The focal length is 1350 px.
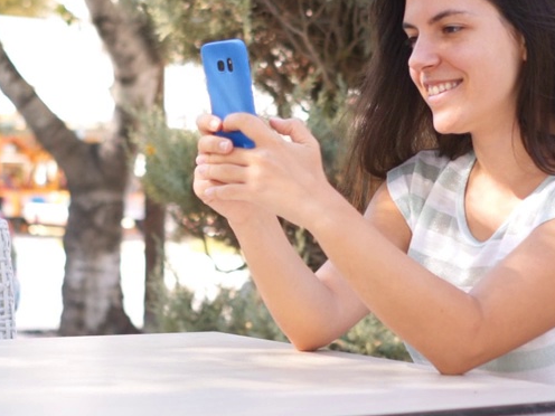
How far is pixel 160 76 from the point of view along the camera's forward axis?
7673 millimetres

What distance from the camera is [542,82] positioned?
2085mm

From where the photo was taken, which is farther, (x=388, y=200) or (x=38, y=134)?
(x=38, y=134)

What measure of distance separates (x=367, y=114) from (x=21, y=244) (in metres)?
21.1

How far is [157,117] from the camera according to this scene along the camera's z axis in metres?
4.99

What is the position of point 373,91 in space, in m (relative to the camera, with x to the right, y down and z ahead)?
(0.17, -0.21, 2.40)

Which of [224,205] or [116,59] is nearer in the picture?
[224,205]

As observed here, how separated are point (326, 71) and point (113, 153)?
3703 millimetres

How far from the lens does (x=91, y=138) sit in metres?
23.8

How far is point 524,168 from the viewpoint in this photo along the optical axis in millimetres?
2122

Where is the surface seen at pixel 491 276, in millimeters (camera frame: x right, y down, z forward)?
(284, 91, 1811)

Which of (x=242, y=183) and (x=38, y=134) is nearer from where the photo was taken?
(x=242, y=183)

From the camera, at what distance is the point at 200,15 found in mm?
4841

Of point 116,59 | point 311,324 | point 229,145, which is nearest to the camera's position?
point 229,145

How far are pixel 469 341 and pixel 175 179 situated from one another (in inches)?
126

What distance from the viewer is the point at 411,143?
239 centimetres

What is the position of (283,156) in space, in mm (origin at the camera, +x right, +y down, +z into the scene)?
(8, -67, 1729)

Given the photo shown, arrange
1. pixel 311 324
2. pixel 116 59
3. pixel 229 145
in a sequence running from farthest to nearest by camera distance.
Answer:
pixel 116 59, pixel 311 324, pixel 229 145

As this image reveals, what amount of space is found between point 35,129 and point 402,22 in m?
6.42

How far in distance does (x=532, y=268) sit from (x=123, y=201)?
6728 mm

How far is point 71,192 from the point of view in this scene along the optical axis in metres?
8.37

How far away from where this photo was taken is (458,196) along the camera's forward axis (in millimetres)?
2208

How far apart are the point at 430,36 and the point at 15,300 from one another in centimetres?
127
